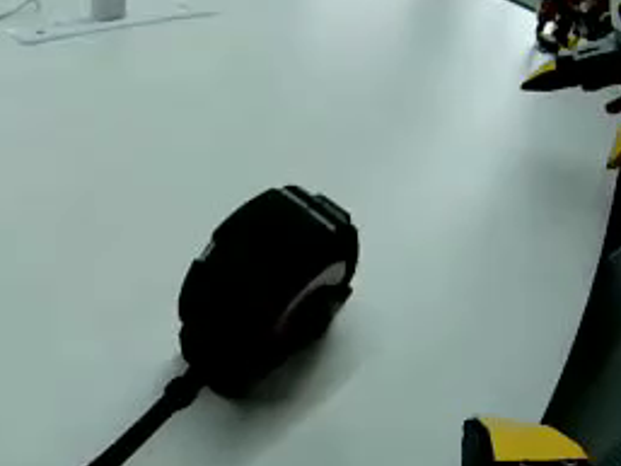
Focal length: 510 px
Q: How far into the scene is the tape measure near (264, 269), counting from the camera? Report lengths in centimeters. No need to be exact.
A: 20 cm
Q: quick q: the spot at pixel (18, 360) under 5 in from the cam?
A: no
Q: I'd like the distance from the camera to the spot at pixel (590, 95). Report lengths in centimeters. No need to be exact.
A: 89 cm
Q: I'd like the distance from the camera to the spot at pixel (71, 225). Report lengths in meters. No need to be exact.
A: 0.29 m
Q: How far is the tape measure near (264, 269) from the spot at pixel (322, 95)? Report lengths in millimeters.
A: 362 mm
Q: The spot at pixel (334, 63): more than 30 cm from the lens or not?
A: yes
